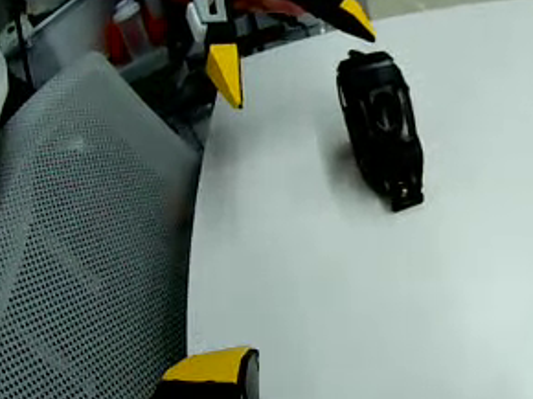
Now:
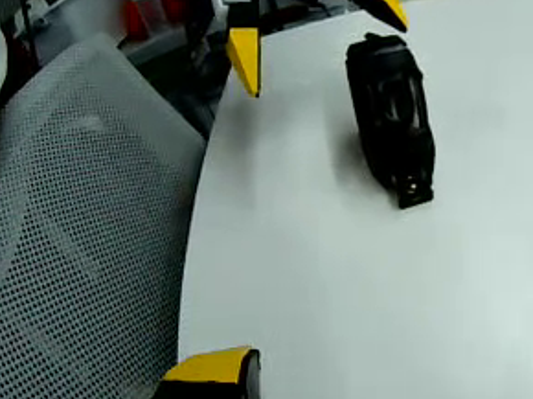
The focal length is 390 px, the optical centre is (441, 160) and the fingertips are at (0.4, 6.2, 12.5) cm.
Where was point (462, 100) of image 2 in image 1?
[446, 109]
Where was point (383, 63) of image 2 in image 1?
[373, 77]
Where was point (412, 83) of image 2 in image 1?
[401, 95]
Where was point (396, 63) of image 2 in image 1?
[385, 77]
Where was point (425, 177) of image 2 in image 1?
[415, 181]
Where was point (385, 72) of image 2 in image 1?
[374, 85]
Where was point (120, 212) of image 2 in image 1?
[119, 226]
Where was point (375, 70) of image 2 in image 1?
[366, 84]
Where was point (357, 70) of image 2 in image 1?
[347, 85]
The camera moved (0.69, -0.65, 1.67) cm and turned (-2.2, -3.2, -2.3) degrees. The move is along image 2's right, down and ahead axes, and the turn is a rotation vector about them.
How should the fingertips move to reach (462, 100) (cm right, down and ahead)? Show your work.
In image 1: (446, 109)
Lens distortion: small
With the camera's turn undone = (446, 109) rotated by (2.2, 3.2, 2.3) degrees = (470, 94)
Shift in x = 470 - 462 = 8 px, too small to triangulate
Depth ≈ 34.0 cm
Right of the camera = (x - centre x) * depth / focal length = (462 - 441) * 34.0 / 390 = 1.8 cm
Down from the camera = (y - centre y) * depth / focal length = (100 - 160) * 34.0 / 390 = -5.2 cm
Offset = (right, down, depth) - fingertips = (1.8, -5.2, 34.0) - (0.4, 6.2, 12.5) = (1.4, -11.4, 21.5) cm
Would the fingertips close on that exact spot? no
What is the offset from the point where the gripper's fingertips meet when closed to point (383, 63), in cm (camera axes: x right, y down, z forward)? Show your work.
In image 1: (373, 77)
Lens distortion: small
With the camera's turn undone = (373, 77) rotated by (2.2, 3.2, 2.3) degrees = (398, 60)
Shift in x = 398 - 383 = 15 px
Pixels from centre = 398 - 441 = -43 px
Depth = (focal length * move right - pixels from centre * move ahead) / shift = (390 * 0.69 - (-43) * 1.67) / 15 = (269.1 - (-71.81)) / 15 = 340.91 / 15 = 22.7 cm
Right of the camera ≈ -3.5 cm
Down from the camera ≈ -5.8 cm
Offset = (right, down, depth) - fingertips = (-3.5, -5.8, 22.7) - (0.4, 6.2, 12.5) = (-3.9, -12.0, 10.2) cm
Would the fingertips close on that exact spot? no
